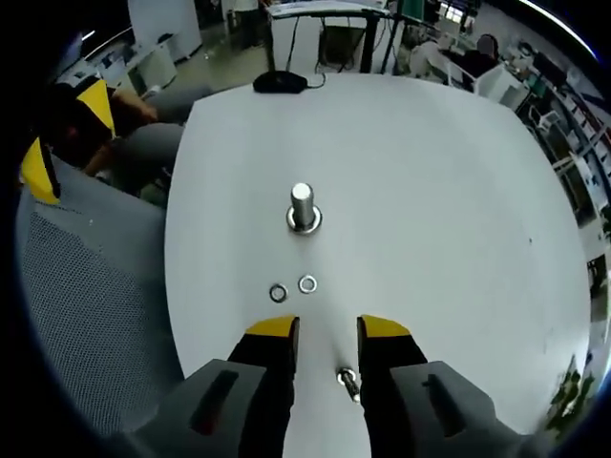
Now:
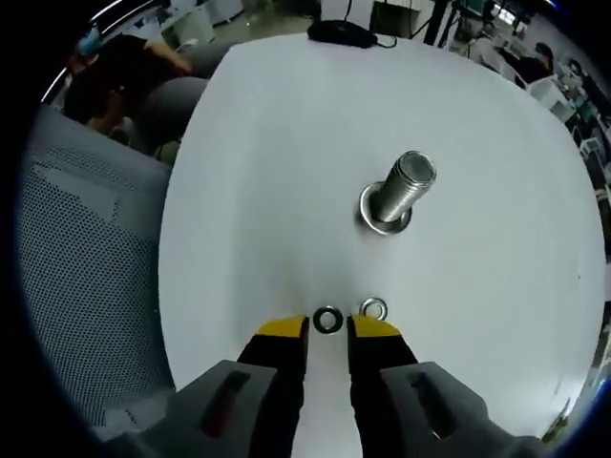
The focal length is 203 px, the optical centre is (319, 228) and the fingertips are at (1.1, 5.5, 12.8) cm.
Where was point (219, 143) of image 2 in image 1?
[196, 192]
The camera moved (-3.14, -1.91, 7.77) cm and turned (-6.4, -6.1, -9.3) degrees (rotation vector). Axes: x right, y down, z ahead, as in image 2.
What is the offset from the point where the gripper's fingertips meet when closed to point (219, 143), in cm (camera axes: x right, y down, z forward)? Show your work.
In image 1: (196, 192)
Lens distortion: too large to triangulate
Depth by eye ≈ 16.3 cm
Right of the camera ≈ -9.5 cm
Down from the camera ≈ -8.1 cm
From the fingertips = (right, down, depth) - fingertips = (-9.5, -8.1, 16.3) - (1.1, 5.5, 12.8) = (-10.6, -13.6, 3.5) cm
Between the fingers? no
